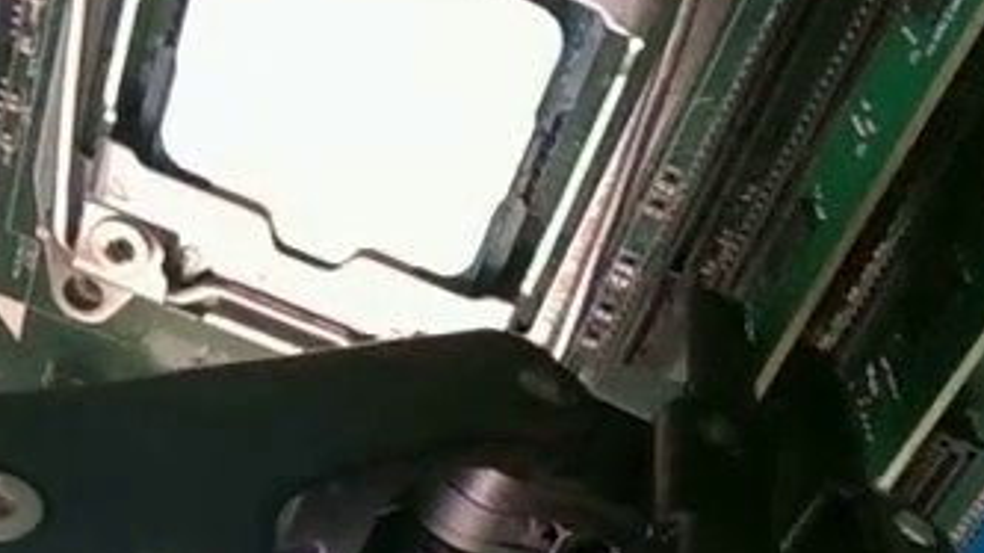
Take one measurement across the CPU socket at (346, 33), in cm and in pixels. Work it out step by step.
Real size: about 7.9 cm
Edges: (75, 13), (705, 61)
Size in pixels = sqrt((705 - 75)^2 + (61 - 13)^2) = 632 px
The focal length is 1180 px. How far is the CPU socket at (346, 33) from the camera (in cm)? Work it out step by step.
Depth = focal length * real size / size in pixels = 1180 * 7.9 / 632 = 14.8 cm
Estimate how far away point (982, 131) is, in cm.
15.2
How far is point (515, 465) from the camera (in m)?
0.111
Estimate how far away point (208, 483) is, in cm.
8.4
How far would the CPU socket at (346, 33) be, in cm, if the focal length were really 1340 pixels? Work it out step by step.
Depth = focal length * real size / size in pixels = 1340 * 7.9 / 632 = 16.8 cm
